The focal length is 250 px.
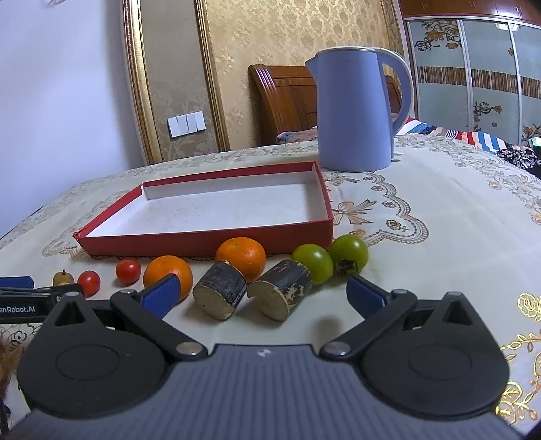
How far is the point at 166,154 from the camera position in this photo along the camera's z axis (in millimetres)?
1040

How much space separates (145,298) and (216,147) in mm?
1163

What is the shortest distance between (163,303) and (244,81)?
1345 millimetres

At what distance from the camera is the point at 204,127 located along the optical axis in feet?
3.644

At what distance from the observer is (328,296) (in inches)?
7.10

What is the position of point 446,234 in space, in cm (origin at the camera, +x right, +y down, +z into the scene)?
(19.5, 2.1, 21.8)

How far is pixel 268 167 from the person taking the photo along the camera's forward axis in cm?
40.1

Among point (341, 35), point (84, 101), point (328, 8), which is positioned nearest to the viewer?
point (84, 101)

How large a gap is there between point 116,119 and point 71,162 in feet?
0.912

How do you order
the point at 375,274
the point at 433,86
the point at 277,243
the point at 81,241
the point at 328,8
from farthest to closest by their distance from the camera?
the point at 433,86 > the point at 328,8 > the point at 81,241 > the point at 277,243 > the point at 375,274

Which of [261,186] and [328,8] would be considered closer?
[261,186]

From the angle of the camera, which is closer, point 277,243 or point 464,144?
point 277,243

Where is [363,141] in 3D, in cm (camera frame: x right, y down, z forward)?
(17.7, -12.8, 40.8)

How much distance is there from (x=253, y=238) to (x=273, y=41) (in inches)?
57.88

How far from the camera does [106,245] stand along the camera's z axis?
26.7 cm

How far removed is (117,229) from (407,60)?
11.755 ft

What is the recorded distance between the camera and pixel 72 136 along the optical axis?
81.1 centimetres

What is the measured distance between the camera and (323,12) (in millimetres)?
1413

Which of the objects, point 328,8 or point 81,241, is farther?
point 328,8

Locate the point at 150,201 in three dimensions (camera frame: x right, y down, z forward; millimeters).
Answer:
(-207, -23, 431)

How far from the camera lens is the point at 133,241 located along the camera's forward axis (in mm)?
257

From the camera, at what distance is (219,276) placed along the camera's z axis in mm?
176
